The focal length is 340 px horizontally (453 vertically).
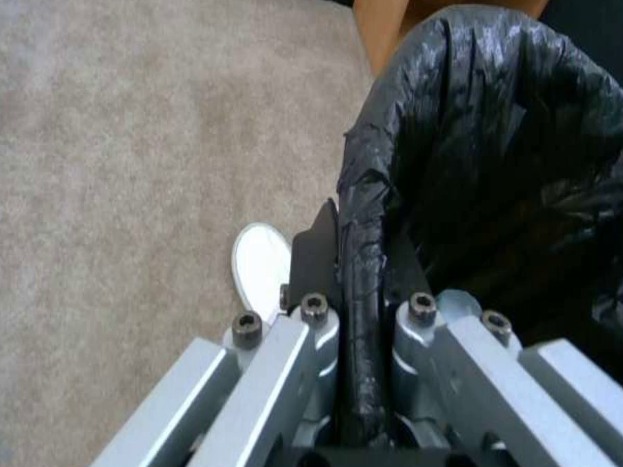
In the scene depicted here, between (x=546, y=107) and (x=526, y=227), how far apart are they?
4.9 centimetres

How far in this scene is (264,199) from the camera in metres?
0.639

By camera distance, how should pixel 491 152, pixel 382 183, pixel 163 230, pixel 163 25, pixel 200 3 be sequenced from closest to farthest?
pixel 382 183, pixel 491 152, pixel 163 230, pixel 163 25, pixel 200 3

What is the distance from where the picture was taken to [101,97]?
2.165 ft

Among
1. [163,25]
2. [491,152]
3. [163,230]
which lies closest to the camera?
[491,152]

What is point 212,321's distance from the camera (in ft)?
1.663

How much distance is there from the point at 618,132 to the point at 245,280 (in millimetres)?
457

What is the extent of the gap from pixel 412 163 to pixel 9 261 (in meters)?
0.571

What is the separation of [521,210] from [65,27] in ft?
2.961

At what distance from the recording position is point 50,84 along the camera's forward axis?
25.36 inches

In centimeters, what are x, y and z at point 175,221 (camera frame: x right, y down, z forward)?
(-22.8, -1.6, 57.2)

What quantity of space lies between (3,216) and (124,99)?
260 millimetres

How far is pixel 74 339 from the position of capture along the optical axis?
1.482 feet

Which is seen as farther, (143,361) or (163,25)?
(163,25)

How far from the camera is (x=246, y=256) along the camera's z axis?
54.5 cm

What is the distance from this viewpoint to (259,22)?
922 millimetres

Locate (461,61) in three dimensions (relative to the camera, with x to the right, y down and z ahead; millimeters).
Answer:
(66, -57, 147)

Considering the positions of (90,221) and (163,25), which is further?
(163,25)

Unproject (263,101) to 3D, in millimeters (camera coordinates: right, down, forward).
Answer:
(-108, -226, 771)

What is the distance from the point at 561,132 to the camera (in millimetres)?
166

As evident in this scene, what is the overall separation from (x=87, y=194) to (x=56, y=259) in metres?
0.097

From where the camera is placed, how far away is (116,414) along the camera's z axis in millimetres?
423

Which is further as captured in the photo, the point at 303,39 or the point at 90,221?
the point at 303,39
